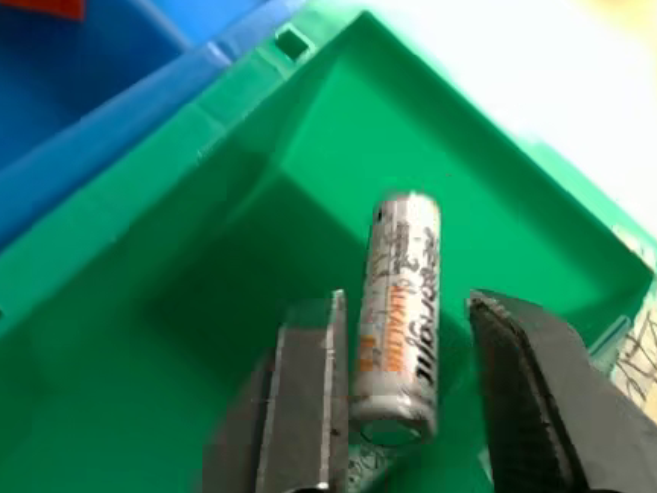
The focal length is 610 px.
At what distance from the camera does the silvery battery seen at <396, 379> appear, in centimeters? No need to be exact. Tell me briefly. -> Along the camera's viewing axis, the silvery battery seen at <396, 379> is 10 centimeters out.
